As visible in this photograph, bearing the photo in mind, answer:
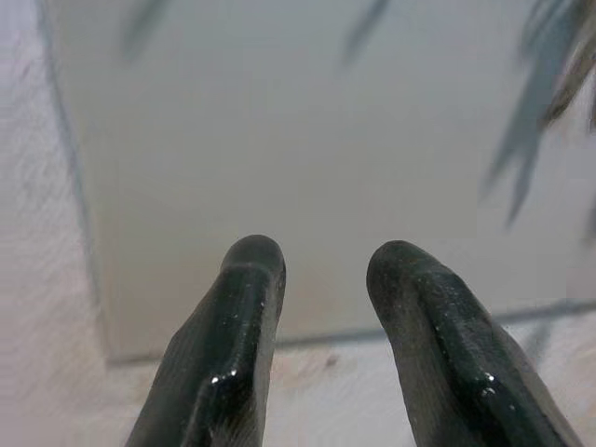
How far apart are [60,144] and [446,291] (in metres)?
0.105

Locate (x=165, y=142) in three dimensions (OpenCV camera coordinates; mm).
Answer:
(-39, -23, 109)

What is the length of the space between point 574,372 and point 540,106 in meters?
0.155

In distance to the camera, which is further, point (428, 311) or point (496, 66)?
point (496, 66)

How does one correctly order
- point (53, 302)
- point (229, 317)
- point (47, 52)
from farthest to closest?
point (53, 302) > point (47, 52) > point (229, 317)

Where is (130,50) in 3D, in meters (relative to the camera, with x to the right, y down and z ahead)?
(-0.045, -0.045, 0.099)

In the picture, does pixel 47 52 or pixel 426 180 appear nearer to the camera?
pixel 47 52

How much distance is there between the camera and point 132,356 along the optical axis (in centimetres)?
13.7

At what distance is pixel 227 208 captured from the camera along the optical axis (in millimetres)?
121

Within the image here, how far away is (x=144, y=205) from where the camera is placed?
114mm

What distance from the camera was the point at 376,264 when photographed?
9.7 cm

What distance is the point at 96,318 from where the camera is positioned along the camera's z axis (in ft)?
0.418

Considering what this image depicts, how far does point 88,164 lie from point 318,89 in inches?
2.75

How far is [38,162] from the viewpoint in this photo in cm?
10.5

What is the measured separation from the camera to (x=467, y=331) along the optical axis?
0.061m

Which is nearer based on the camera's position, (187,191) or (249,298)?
(249,298)

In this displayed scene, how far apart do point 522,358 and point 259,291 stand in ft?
0.150

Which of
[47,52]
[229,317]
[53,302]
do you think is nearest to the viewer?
[229,317]

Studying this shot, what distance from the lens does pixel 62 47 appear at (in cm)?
9.6

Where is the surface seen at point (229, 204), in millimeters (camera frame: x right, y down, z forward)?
(-23, -6, 121)

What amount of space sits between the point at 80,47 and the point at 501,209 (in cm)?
15.1

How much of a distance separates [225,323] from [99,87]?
0.079 meters

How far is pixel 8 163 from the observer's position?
0.104m
